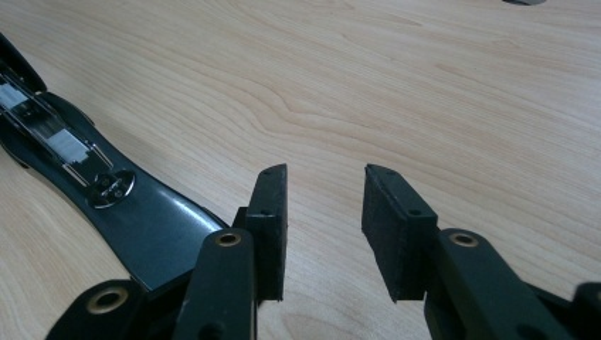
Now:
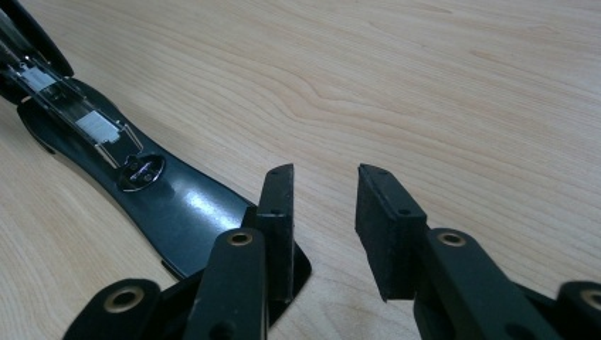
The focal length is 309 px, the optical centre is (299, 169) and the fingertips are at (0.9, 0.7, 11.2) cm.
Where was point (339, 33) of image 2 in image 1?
[312, 45]
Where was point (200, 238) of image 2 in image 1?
[170, 252]
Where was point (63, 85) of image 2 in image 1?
[34, 102]
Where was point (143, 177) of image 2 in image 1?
[114, 194]
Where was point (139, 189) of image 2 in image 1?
[110, 205]
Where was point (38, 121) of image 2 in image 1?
[11, 136]
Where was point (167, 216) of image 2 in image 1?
[137, 231]
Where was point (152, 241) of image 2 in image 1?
[121, 257]
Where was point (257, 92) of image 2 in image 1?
[230, 106]
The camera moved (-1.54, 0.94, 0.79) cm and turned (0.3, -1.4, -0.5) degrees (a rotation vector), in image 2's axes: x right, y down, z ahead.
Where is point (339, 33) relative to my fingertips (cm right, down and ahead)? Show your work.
Same point in image 1: (312, 45)
Lens distortion: small
Corrected for the turn = (312, 45) rotated by (-0.3, 1.4, 0.5) degrees = (321, 47)
Shift in x = 321 - 339 = -18 px
Pixels from centre = 321 - 299 = 22 px
Depth = (focal length * move right - pixels from centre * move ahead) / shift = (309 * (-1.54) - 22 * 0.79) / (-18) = (-475.86 - 17.38) / (-18) = -493.24 / (-18) = 27.4 cm
Right of the camera = (x - centre x) * depth / focal length = (339 - 299) * 27.4 / 309 = 3.5 cm
Down from the camera = (y - centre y) * depth / focal length = (33 - 169) * 27.4 / 309 = -12.1 cm
Offset = (right, down, depth) - fingertips = (3.5, -12.1, 27.4) - (0.9, 0.7, 11.2) = (2.6, -12.8, 16.2) cm
Between the fingers? no
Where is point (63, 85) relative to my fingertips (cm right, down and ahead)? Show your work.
Same point in image 1: (34, 102)
Lens distortion: small
Corrected for the turn = (34, 102) rotated by (-0.3, 1.4, 0.5) degrees = (48, 103)
Shift in y = 103 - 85 = 18 px
Pixels from centre = 103 - 169 = -66 px
Depth = (focal length * move down - pixels from centre * move ahead) / shift = (309 * 0.94 - (-66) * 0.79) / 18 = (290.46 - (-52.14)) / 18 = 342.6 / 18 = 19.0 cm
Right of the camera ≈ -14.7 cm
Down from the camera ≈ -5.2 cm
Offset = (right, down, depth) - fingertips = (-14.7, -5.2, 19.0) - (0.9, 0.7, 11.2) = (-15.6, -5.9, 7.8) cm
Between the fingers? no
